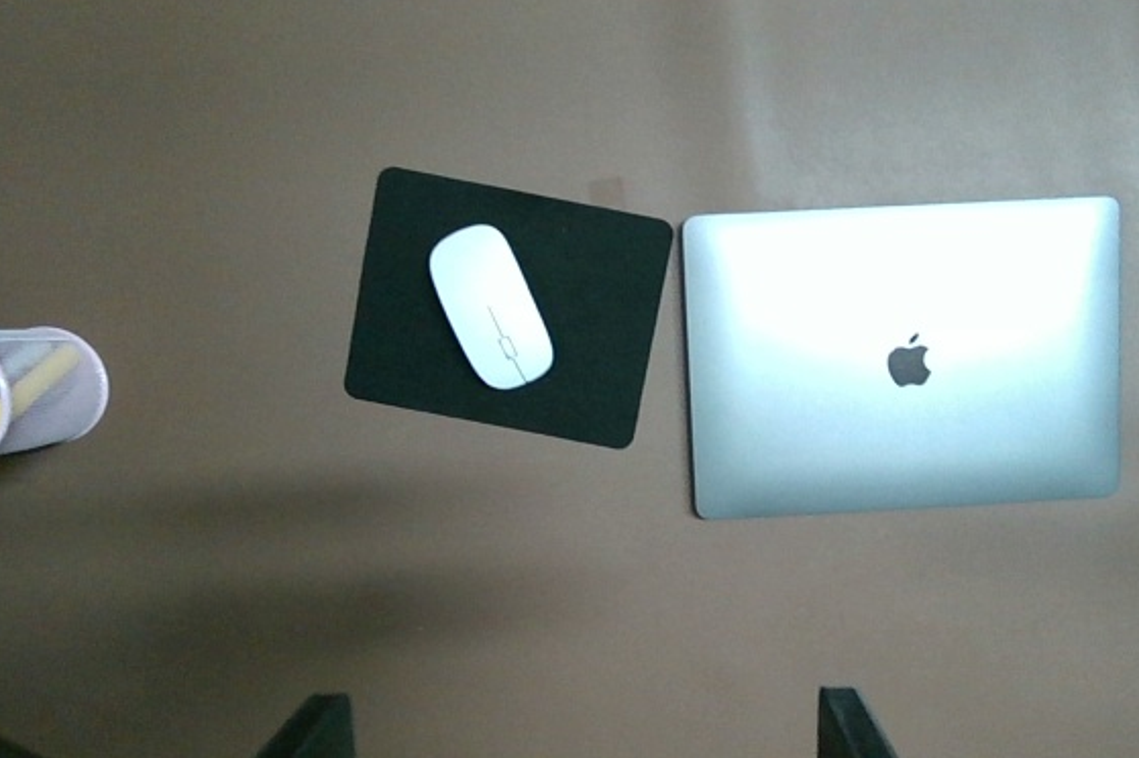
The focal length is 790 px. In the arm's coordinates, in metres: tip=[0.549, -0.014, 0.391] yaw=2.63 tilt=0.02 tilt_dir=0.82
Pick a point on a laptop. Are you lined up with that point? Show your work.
Laptop: pixel (893, 359)
Where the gripper would land: (629, 437)
Offset right in the picture ≈ 0.186 m
Offset up in the picture ≈ 0.051 m
Picture right, in the arm's axes = (cos(yaw), sin(yaw)) = (cos(2.63), sin(2.63)) = (-0.872, 0.490)
Picture up, in the arm's axes = (-sin(yaw), cos(yaw)) = (-0.490, -0.872)
Move = offset right · picture right + offset up · picture up = 0.186 · (-0.872, 0.490) + 0.051 · (-0.490, -0.872) = (-0.187, 0.047) m
New position = tip + move = (0.549, -0.014) + (-0.187, 0.047) = (0.362, 0.033) m
Distance to move = √((-0.187)² + 0.047²) = 0.193 m
Lined up (within 0.02 m)? 0.193 ≥ 0.02, so no
